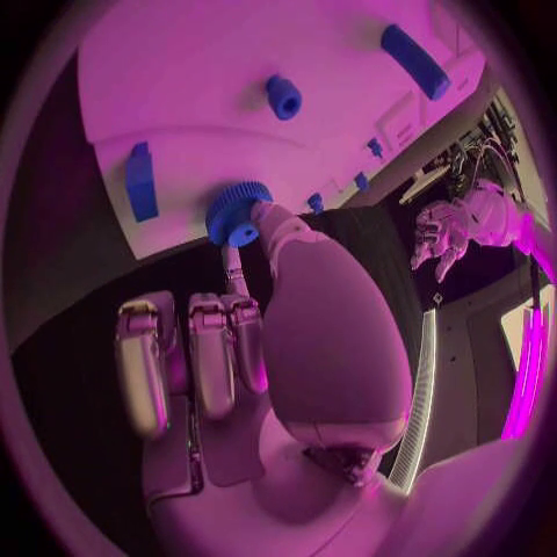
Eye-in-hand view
> please estimate depth for pixel (236,200)
11 centimetres
> How much further from the camera does pixel (330,185) appear to be than pixel (301,183)?
4 centimetres
> Does pixel (370,159) appear deeper in the image than pixel (253,146)? Write 1 for yes and 0 for no.
1
> If I'm looking through this camera, how far away is pixel (281,151)?
10 centimetres
